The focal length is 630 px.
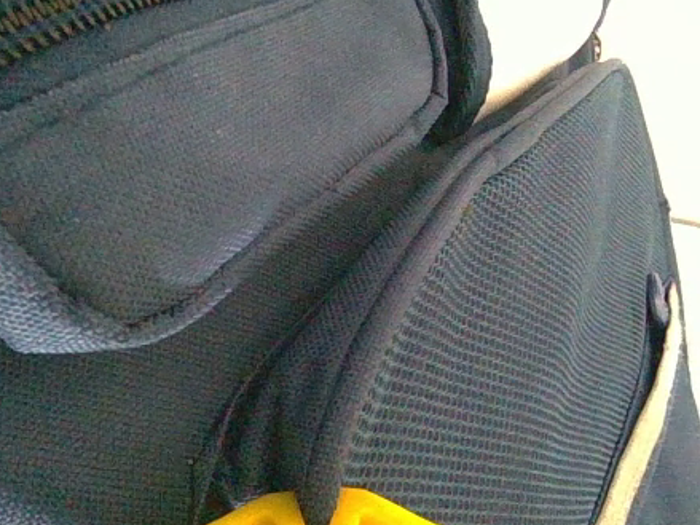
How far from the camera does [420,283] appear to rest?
108mm

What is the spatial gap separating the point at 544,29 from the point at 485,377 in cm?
9.9

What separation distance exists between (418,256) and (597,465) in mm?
96

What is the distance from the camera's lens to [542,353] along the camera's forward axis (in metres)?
0.144

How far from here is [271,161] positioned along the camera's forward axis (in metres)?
0.100

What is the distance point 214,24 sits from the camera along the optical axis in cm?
9.2

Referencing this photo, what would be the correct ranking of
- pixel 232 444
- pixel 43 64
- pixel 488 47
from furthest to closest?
pixel 488 47, pixel 232 444, pixel 43 64

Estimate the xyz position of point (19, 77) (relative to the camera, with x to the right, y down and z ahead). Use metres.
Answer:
(-0.038, -0.022, 0.071)

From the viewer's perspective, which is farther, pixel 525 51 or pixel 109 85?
pixel 525 51

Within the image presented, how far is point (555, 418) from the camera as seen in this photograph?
0.147 metres

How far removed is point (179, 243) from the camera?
0.280ft

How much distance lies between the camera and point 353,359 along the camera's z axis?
9.3cm

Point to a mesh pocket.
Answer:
(519, 374)

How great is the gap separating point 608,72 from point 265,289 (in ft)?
0.432

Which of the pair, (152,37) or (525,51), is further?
(525,51)

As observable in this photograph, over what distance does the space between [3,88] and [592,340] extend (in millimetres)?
150

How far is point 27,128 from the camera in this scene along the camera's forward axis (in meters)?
0.070

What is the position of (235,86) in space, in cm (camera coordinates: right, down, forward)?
(-1.7, -2.6, 9.4)
